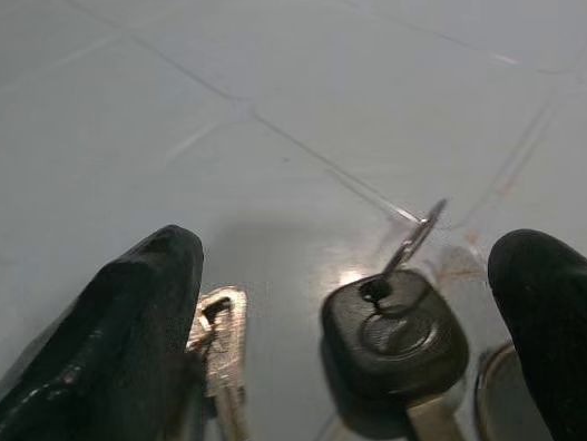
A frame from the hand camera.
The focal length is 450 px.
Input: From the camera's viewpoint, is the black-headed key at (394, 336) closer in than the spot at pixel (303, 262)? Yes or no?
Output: Yes.
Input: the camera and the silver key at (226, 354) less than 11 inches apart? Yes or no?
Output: Yes.
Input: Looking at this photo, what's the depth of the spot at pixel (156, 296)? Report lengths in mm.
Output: Maybe 73 millimeters.
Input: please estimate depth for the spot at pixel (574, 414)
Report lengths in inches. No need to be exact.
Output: The depth is 3 inches.
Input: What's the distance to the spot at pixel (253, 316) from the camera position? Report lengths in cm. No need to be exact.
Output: I'd say 12 centimeters.
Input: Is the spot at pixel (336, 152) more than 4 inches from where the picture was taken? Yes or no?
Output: Yes.
